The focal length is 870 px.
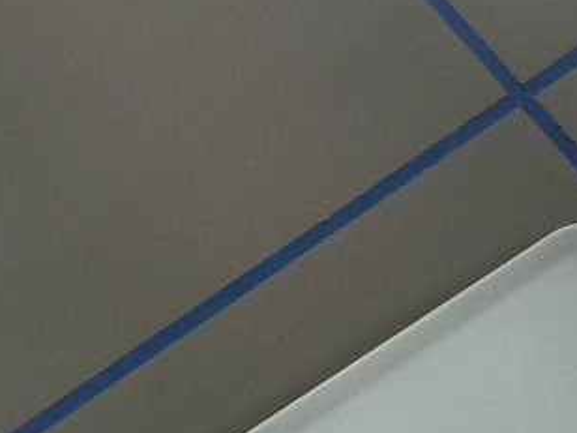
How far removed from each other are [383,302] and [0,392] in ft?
0.693

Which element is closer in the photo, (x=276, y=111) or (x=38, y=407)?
(x=38, y=407)

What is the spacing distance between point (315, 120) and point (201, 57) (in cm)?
8.3

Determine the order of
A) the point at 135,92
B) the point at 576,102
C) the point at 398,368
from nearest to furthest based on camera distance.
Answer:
1. the point at 398,368
2. the point at 576,102
3. the point at 135,92

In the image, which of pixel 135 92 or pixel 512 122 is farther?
pixel 135 92

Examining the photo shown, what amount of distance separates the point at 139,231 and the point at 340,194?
116mm

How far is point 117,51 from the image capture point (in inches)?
21.03

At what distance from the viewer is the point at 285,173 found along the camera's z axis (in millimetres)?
498

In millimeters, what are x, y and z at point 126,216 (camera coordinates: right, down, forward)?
(-93, 0, 501)

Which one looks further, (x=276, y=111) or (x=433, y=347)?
(x=276, y=111)

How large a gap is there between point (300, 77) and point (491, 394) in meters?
0.207

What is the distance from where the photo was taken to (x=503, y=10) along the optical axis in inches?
20.19

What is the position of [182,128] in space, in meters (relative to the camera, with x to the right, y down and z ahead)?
(-0.063, -0.052, 0.514)

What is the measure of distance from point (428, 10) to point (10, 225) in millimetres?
278

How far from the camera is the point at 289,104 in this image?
0.510 metres

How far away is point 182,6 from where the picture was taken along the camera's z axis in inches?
21.20

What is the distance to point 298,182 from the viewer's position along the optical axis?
1.623 ft

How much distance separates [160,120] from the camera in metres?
0.517

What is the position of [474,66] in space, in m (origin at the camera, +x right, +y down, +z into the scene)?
(0.109, -0.087, 0.504)

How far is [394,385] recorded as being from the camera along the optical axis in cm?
45.4

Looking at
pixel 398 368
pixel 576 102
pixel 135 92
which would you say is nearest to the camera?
pixel 398 368

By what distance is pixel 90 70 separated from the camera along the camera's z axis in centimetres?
53.3

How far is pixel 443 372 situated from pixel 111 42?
11.00 inches
